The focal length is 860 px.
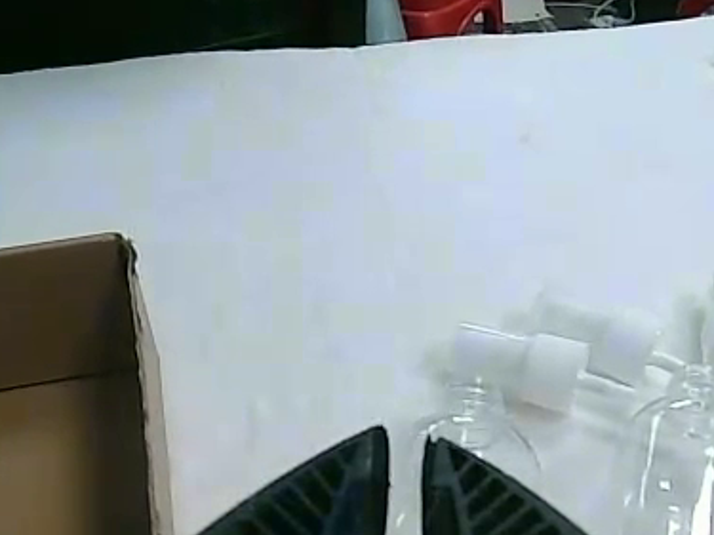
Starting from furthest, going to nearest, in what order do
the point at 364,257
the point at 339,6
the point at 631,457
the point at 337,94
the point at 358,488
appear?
the point at 339,6 > the point at 337,94 > the point at 364,257 > the point at 631,457 > the point at 358,488

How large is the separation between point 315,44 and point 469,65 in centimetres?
23.6

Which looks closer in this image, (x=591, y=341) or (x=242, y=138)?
(x=591, y=341)

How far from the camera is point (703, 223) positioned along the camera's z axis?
35.2cm

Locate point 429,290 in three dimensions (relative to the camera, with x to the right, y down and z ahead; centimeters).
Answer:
(2.8, 0.9, 32.7)

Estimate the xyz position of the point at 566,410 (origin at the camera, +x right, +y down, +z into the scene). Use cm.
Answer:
(6.8, 4.6, 27.2)

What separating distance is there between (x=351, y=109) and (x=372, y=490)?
0.323 meters

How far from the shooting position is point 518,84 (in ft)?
1.455

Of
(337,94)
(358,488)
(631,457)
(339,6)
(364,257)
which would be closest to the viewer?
(358,488)

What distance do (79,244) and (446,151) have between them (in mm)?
192

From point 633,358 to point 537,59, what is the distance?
23.2 cm

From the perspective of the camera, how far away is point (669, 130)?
40.8cm

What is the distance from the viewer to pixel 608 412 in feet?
0.902

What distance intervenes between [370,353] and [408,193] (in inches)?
3.84

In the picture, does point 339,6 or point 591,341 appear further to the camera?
point 339,6

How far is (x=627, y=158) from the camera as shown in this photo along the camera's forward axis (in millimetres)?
390

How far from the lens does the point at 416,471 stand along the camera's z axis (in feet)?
0.855

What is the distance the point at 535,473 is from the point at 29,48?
19.15 inches

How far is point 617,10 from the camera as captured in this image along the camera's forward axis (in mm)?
2558

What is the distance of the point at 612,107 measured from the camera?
425 millimetres

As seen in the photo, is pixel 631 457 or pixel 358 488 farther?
pixel 631 457

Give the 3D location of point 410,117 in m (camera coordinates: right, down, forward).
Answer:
(0.026, -0.073, 0.423)

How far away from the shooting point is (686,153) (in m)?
0.393
